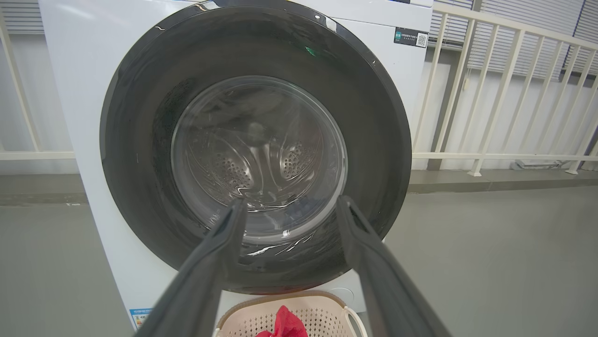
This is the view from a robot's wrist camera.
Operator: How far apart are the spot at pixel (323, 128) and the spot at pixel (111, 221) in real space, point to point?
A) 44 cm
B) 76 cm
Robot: A) 44 cm
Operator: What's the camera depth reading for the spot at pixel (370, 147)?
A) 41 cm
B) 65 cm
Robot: A) 41 cm
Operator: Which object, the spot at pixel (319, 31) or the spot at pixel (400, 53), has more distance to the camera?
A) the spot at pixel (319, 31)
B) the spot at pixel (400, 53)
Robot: B) the spot at pixel (400, 53)
